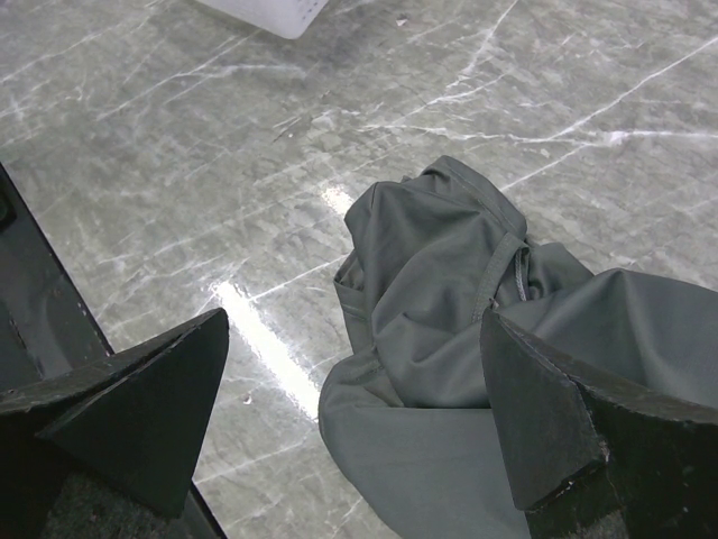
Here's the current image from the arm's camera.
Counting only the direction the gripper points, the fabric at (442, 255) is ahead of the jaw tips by 5 inches.
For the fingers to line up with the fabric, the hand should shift 2 inches to the right.
